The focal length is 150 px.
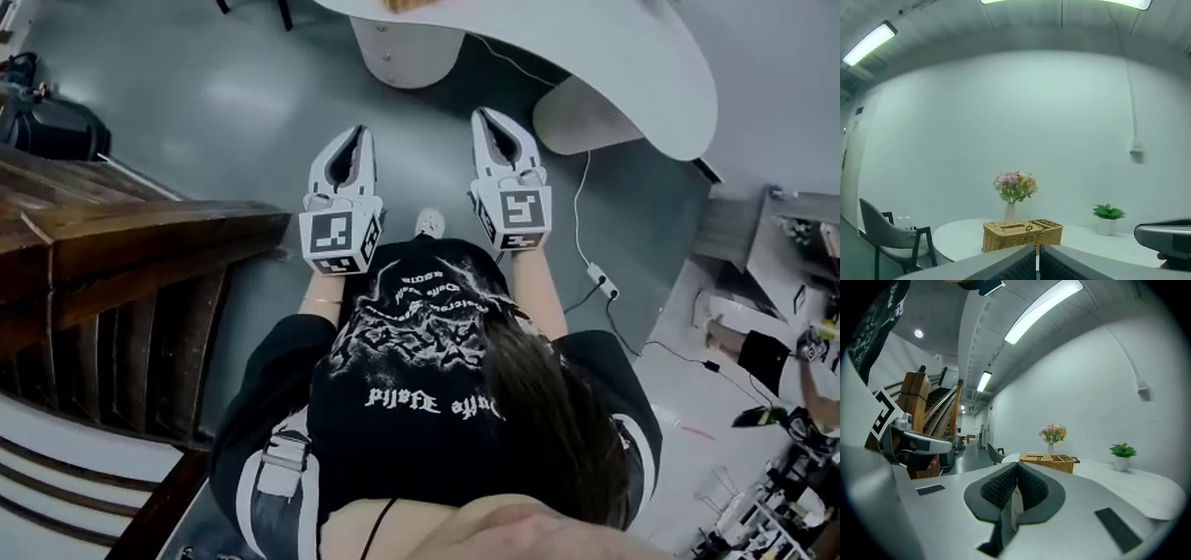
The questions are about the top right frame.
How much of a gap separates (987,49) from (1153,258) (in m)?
2.102

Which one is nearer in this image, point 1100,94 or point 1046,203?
point 1046,203

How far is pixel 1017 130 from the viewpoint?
1.145m

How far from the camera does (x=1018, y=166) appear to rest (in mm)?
1051

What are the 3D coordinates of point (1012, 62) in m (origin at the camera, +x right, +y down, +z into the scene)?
(-0.045, -0.746, 1.404)

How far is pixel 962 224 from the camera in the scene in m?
0.673

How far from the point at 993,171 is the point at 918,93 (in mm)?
1380

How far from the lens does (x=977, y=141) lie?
3.953 feet

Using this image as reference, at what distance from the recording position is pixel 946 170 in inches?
47.37

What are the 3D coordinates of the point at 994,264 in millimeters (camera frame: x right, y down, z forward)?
(-14, 65, 62)

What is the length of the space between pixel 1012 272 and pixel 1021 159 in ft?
3.292

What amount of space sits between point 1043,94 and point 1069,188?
762 millimetres

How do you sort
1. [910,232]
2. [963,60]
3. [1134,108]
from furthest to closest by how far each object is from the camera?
[963,60] > [1134,108] > [910,232]

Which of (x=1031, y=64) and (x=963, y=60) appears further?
(x=963, y=60)

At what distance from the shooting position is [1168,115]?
889 mm

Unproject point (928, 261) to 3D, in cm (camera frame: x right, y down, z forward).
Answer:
(-73.9, 91.3, 86.4)

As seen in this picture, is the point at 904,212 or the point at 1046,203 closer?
the point at 1046,203

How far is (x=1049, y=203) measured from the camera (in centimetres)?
91.3

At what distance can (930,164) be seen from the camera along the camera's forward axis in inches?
49.91

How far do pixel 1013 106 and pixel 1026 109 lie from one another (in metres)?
0.111

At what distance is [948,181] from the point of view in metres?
1.164

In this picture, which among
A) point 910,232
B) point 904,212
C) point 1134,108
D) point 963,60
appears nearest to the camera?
point 910,232

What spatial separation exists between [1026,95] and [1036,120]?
0.243m
